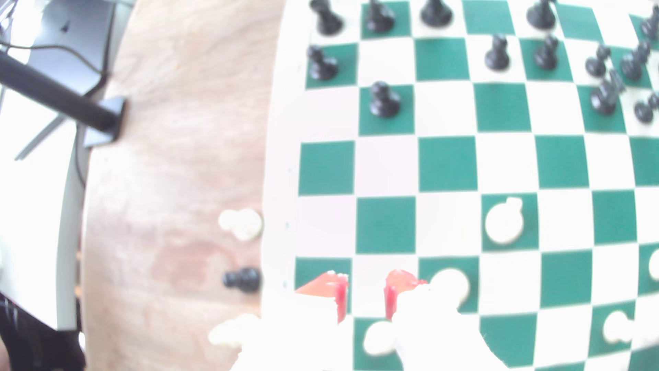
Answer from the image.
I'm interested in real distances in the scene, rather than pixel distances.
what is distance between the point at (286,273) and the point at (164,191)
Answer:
11.7 cm
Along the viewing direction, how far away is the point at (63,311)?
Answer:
32.4 cm
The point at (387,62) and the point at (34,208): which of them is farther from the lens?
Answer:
the point at (34,208)
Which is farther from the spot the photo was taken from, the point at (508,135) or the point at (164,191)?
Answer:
the point at (164,191)
